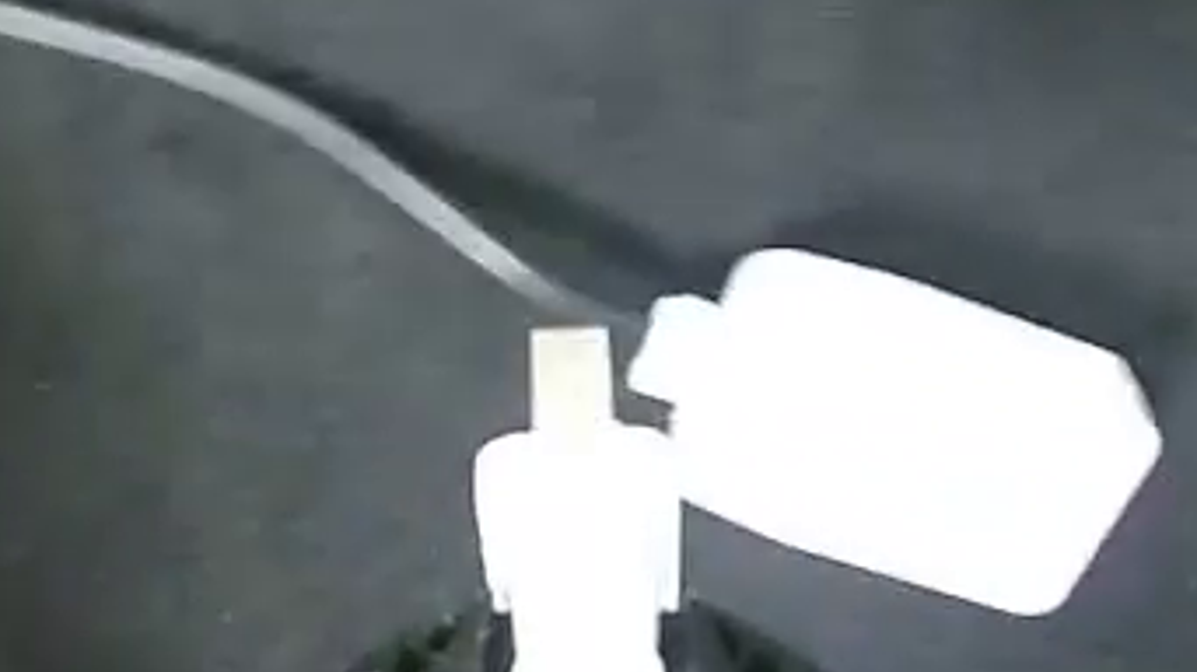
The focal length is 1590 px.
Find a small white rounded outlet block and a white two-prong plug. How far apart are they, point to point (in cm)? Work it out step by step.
Small white rounded outlet block: at (915, 432), depth ≈ 17.8 cm
White two-prong plug: at (575, 533), depth ≈ 11.7 cm
Offset across the image ≈ 3.5 cm
Depth offset = 17.8 - 11.7 = 6.1 cm
Straight-line distance = √(offset across the image² + depth offset²) = √(3.5² + 6.1²) = 7.0 cm
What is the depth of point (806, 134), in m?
0.179
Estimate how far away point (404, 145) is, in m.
0.181
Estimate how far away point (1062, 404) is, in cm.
18.1
